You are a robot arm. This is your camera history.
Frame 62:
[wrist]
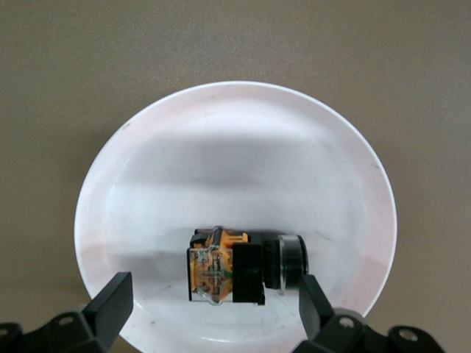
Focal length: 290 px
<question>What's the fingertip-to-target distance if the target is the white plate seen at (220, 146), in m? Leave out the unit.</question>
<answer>0.078</answer>
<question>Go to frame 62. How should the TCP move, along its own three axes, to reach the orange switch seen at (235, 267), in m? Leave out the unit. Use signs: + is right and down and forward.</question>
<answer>(0.010, -0.011, -0.007)</answer>
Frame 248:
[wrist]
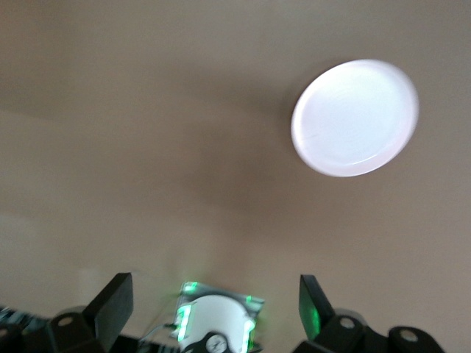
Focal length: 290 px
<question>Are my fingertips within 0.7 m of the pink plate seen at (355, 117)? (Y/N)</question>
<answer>Y</answer>
